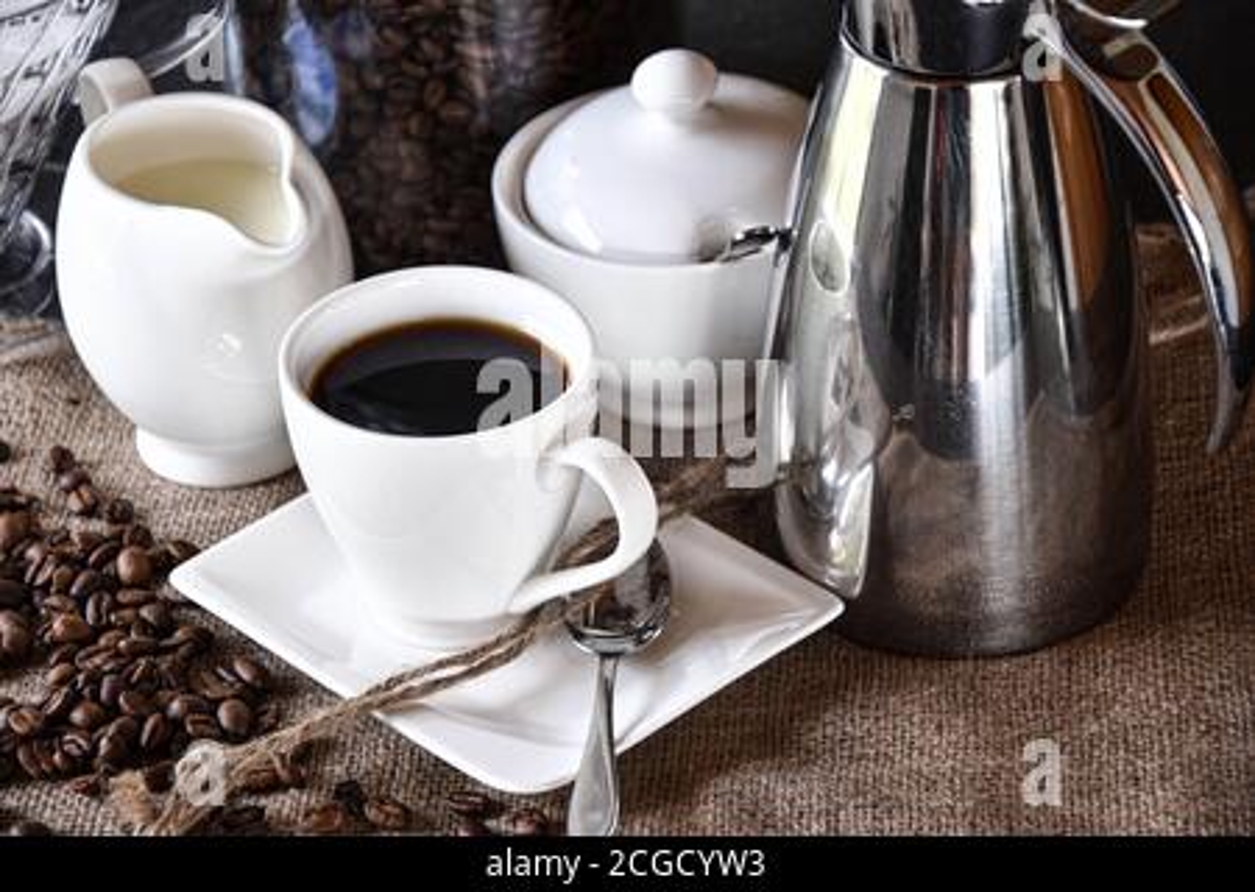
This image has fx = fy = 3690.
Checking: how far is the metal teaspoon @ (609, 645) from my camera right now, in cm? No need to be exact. 97 cm
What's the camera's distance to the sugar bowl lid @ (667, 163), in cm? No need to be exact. 104 cm
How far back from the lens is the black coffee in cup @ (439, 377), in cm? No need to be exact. 98 cm
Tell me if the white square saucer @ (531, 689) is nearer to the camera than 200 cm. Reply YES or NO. YES
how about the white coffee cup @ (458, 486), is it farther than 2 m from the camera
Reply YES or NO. NO
